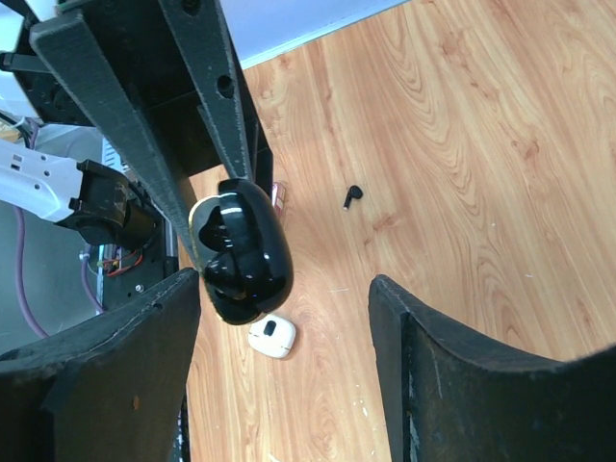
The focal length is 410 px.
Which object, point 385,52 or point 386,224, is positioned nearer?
point 386,224

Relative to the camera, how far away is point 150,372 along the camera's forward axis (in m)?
0.097

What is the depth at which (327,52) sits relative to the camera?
0.615 m

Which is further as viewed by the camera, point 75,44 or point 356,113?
point 356,113

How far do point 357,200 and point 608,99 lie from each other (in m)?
0.300

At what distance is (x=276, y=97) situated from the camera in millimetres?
616

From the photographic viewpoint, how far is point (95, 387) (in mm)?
72

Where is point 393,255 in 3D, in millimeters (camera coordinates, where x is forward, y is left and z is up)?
(479, -98, -28)

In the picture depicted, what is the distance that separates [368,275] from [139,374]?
0.405m

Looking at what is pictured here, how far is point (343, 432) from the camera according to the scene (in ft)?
1.417

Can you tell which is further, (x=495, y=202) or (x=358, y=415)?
(x=495, y=202)

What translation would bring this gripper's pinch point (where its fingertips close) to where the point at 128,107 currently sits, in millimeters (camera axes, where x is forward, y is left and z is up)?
(15, 64, 67)

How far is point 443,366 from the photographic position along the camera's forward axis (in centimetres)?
7.2

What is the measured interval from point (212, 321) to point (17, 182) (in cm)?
26.5

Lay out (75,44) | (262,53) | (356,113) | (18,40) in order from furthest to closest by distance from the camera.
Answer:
(262,53) > (356,113) > (18,40) > (75,44)

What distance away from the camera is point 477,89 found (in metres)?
0.517

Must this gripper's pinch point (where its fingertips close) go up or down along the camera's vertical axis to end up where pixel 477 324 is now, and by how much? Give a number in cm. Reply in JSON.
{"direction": "down", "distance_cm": 7.9}

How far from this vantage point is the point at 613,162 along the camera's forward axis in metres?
0.439

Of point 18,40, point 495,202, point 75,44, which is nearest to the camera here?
point 75,44

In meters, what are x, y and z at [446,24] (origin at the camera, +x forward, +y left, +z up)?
(0.565, -0.189, 0.283)

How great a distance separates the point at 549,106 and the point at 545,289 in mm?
217

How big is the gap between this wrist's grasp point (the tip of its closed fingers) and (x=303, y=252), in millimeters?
367

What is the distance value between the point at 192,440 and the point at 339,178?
0.363 meters

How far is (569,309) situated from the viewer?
40.6 centimetres

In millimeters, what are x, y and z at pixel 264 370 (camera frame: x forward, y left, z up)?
(481, 51, -162)

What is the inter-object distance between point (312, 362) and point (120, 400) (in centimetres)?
40.4

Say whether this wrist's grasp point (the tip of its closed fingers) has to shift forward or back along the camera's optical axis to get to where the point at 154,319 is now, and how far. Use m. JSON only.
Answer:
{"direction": "back", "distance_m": 0.049}
